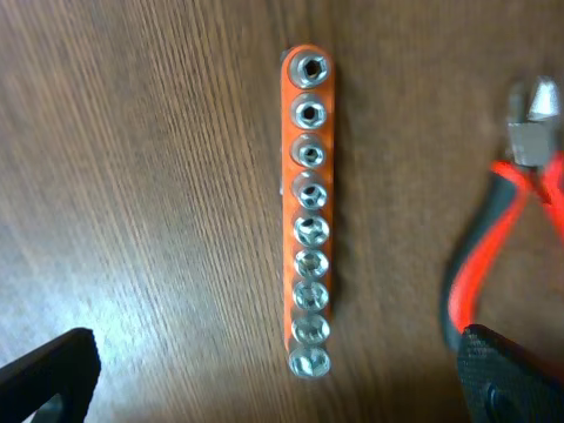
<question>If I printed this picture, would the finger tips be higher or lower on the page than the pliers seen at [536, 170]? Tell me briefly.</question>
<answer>In the picture, the finger tips appear lower than the pliers seen at [536, 170].</answer>
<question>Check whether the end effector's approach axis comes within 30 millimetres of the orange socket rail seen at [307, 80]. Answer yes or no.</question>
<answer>no</answer>
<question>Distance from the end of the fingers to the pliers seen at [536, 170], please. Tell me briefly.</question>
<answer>I'd put it at 117 millimetres.</answer>
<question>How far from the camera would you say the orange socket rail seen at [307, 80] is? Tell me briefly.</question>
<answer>About 116 millimetres from the camera.</answer>
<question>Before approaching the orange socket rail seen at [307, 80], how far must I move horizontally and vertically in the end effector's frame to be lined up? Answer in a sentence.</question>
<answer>The gripper should go 9 millimetres to the right and 57 millimetres up.</answer>
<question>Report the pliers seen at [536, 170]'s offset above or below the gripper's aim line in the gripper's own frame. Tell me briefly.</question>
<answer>It's 24 millimetres up in the gripper's frame.</answer>
